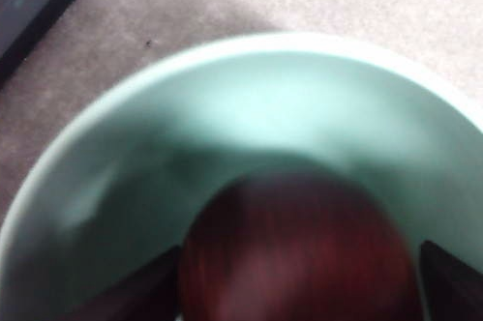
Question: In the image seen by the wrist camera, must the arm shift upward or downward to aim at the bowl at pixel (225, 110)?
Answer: Up.

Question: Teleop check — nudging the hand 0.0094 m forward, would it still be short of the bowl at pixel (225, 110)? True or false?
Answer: True.

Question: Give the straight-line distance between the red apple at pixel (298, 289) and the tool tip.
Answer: 0.042 m.

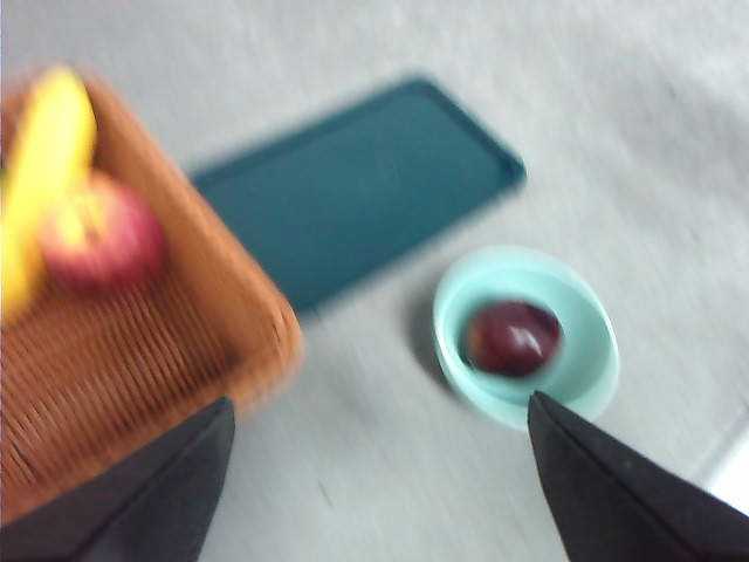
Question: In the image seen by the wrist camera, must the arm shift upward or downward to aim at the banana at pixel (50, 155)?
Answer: Up.

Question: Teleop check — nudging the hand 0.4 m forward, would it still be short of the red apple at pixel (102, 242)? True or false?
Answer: False.

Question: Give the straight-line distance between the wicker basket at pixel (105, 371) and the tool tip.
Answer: 0.277 m.

